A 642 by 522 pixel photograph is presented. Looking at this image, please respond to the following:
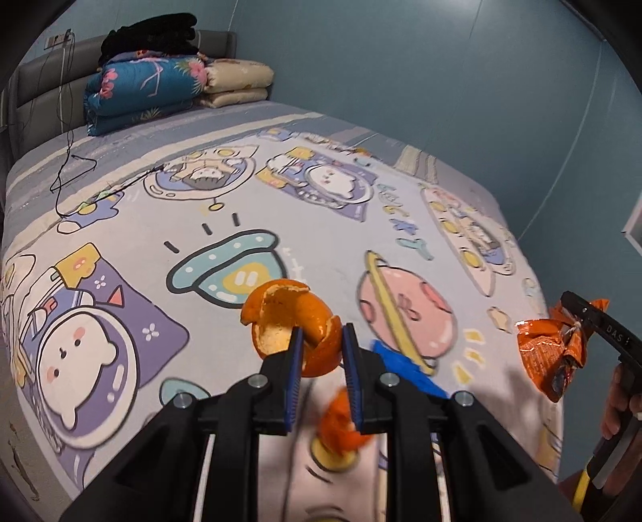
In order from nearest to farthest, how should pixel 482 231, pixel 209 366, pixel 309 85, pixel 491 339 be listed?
pixel 209 366 → pixel 491 339 → pixel 482 231 → pixel 309 85

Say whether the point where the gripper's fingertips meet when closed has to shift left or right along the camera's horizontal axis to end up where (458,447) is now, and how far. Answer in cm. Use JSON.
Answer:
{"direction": "right", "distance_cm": 3.8}

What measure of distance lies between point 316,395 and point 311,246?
214 millimetres

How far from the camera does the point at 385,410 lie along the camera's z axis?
0.211ft

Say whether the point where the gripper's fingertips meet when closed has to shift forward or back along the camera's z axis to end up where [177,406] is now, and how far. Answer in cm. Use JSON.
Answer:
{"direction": "back", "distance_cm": 7.3}

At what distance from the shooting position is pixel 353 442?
0.528ft

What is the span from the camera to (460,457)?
0.044m

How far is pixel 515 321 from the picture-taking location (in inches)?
13.01

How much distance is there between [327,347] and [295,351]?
23 mm

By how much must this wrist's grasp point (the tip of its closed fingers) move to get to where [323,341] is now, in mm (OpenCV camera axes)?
(1, -3, -17)

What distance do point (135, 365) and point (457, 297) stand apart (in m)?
0.438

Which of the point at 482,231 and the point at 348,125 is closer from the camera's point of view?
the point at 482,231

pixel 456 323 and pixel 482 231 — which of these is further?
pixel 482 231

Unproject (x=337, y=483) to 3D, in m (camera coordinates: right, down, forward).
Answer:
(0.013, 0.176, 0.150)

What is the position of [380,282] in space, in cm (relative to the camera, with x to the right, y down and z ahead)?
(8.3, 1.4, 34.0)

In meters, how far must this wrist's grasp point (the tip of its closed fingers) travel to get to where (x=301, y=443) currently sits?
0.119

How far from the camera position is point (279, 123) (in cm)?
100.0

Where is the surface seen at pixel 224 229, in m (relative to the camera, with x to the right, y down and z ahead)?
(-0.142, -0.064, 0.341)

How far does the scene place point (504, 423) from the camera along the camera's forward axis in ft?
0.661

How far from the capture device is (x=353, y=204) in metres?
0.474

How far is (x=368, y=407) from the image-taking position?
0.215ft

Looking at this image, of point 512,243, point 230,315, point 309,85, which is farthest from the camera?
point 309,85

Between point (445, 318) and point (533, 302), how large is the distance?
27.6 cm

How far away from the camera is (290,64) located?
130.2 centimetres

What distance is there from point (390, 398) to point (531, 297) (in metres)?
0.533
